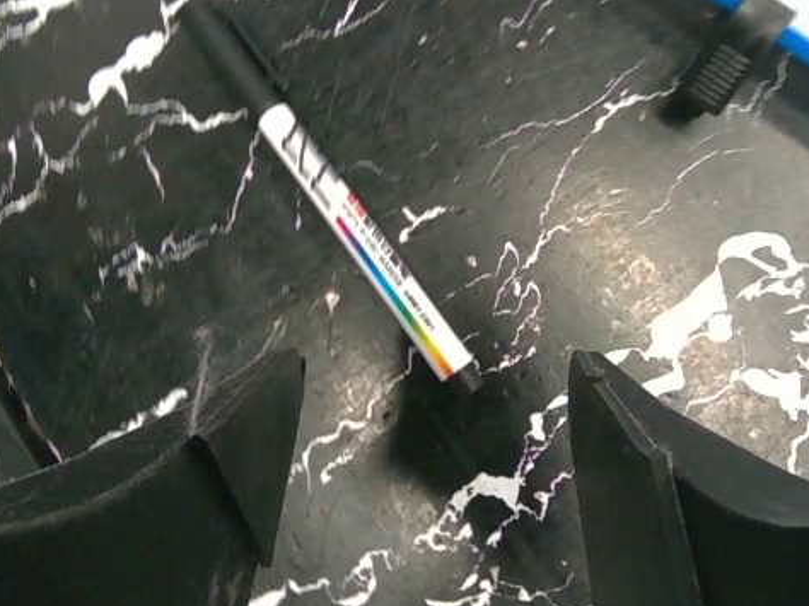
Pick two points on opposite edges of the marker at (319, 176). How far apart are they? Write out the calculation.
Actual size: about 14.4 cm
Opposite edges: (196, 3), (471, 391)
Apparent size = sqrt((471 - 196)^2 + (391 - 3)^2) = 476 px
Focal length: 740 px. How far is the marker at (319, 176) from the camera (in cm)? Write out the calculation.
Depth = focal length * actual size / apparent size = 740 * 14.4 / 476 = 22.4 cm
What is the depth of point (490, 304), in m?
0.216
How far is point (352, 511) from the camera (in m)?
0.216
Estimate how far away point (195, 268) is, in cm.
22.2
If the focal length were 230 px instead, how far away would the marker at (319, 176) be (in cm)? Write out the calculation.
Depth = focal length * actual size / apparent size = 230 * 14.4 / 476 = 7.0 cm
